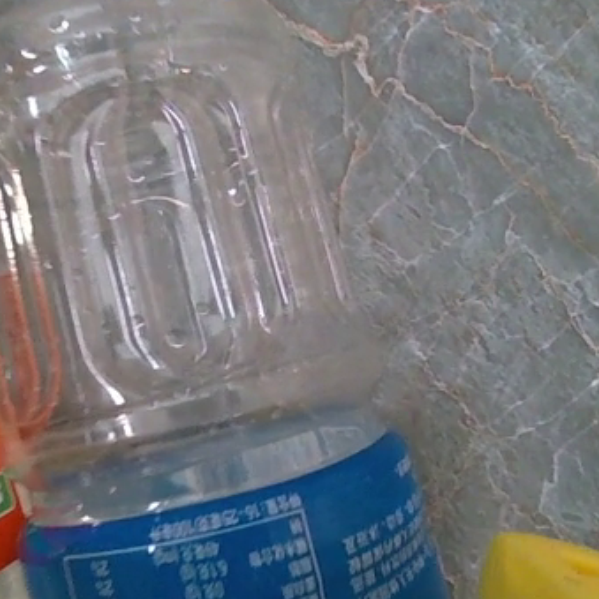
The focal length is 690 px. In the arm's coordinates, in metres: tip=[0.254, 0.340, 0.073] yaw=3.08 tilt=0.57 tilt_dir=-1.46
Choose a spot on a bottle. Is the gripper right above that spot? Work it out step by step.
Bottle: at (234, 568)
Going straight down, the gripper lands at: (206, 566)
Error right in the image ≈ 0.005 m
Error up in the image ≈ 0.002 m
Image right, in the arm's axes = (cos(yaw), sin(yaw)) = (cos(3.08), sin(3.08)) = (-0.998, 0.062)
Image up, in the arm's axes = (-sin(yaw), cos(yaw)) = (-0.062, -0.998)
Move = error right × image right + error up × image up = 0.005 × (-0.998, 0.062) + 0.002 × (-0.062, -0.998) = (-0.005, -0.002) m
New position = tip + move = (0.254, 0.340) + (-0.005, -0.002) = (0.249, 0.338) m
Length of the move = √((-0.005)² + (-0.002)²) = 0.005 m
Lined up (within 0.02 m)? 0.005 < 0.02, so yes
